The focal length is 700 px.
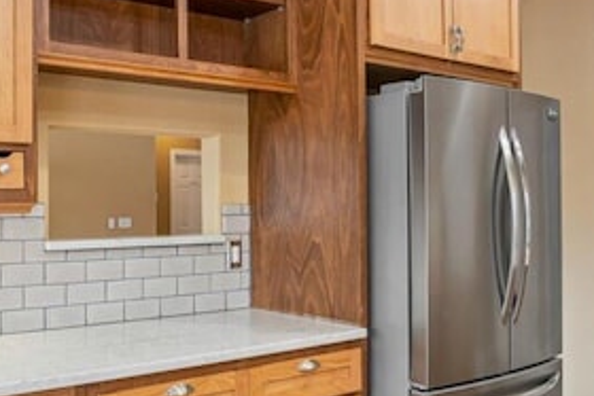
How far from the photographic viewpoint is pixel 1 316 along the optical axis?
2.23 m

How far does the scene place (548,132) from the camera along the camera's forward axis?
3.03 m

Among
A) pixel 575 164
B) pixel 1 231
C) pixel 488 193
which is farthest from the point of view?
pixel 575 164

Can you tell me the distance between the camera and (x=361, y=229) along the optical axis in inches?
101

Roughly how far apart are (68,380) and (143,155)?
2.08 metres

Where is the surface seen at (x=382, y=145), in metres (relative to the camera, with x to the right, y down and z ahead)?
(0.29, -0.19, 2.59)

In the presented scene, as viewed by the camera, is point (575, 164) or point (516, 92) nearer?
point (516, 92)

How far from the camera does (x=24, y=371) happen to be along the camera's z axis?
1.74 meters

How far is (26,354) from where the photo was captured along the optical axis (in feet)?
6.41

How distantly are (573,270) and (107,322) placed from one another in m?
3.12

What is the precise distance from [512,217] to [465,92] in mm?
505

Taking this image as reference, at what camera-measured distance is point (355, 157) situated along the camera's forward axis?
2.56 m

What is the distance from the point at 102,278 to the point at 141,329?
9.8 inches

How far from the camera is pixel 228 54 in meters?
2.94

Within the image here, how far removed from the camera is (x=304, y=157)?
2.76 metres

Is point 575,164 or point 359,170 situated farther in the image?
point 575,164

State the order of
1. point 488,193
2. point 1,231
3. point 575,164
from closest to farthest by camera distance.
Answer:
point 1,231
point 488,193
point 575,164

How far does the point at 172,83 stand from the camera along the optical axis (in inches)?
106

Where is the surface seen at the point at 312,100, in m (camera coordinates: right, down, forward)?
(0.05, -0.37, 2.73)

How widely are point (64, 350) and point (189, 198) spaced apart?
1.57m

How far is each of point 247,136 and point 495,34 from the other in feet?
3.72

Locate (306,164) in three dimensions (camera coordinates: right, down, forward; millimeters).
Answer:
(26, -130, 2751)

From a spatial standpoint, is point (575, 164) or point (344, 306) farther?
point (575, 164)
